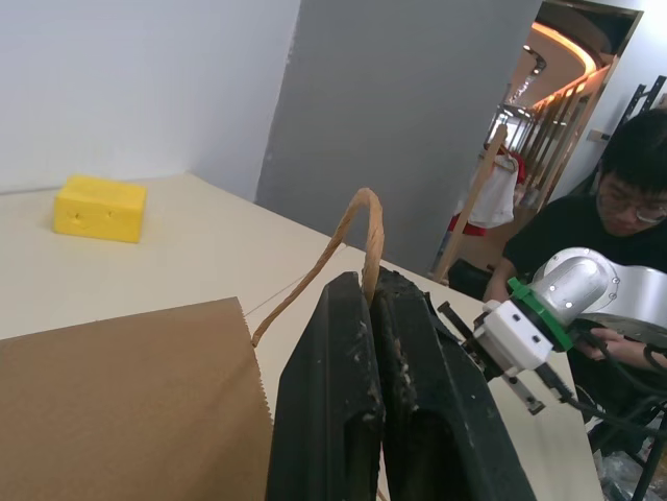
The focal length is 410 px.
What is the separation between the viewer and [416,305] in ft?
0.24

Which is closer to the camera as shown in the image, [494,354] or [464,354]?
[464,354]

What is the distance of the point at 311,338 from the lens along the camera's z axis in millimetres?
71

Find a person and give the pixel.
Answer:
(594, 229)

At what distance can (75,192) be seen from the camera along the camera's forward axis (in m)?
0.48

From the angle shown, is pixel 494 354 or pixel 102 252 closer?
pixel 494 354

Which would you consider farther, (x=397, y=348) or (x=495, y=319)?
(x=495, y=319)

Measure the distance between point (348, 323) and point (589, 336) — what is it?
13.92 inches

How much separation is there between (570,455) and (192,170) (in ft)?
2.52

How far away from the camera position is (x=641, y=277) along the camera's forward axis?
0.33 metres

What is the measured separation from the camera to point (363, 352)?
2.48 inches

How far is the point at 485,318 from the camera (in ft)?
1.08

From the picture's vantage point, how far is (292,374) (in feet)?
0.23

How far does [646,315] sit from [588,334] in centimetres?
4.6

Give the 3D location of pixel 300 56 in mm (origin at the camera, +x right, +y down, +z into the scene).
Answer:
(-78, -451, 941)

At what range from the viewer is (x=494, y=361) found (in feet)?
1.07

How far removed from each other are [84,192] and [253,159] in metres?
0.54

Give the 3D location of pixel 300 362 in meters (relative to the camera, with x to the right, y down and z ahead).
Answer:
(-0.006, 0.018, 0.069)
